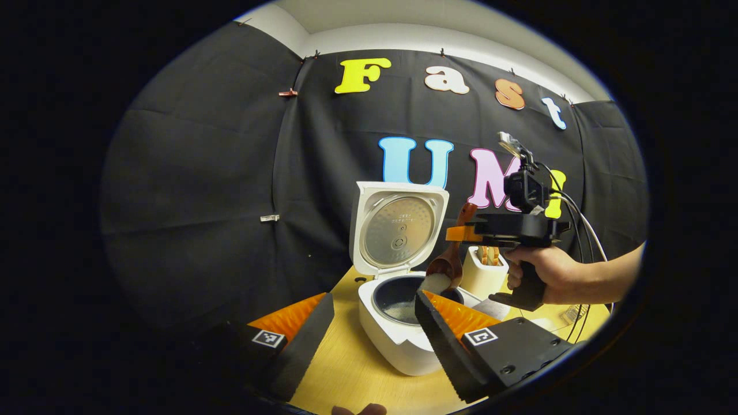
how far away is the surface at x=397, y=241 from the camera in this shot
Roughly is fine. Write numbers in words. forty-three centimetres
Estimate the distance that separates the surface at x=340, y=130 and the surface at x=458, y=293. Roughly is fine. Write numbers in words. eighty-four centimetres
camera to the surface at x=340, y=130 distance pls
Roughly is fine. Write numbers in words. seventy-seven centimetres
